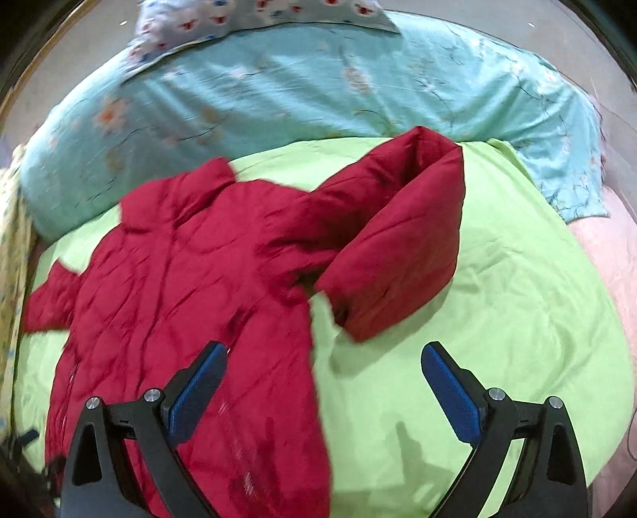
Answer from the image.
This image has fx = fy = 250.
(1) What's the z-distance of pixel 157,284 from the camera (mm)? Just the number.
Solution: 293
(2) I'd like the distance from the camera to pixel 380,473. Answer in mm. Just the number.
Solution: 139
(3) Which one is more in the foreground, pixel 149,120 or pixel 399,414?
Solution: pixel 399,414
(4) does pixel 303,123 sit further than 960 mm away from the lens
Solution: No
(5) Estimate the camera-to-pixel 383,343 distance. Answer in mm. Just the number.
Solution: 209
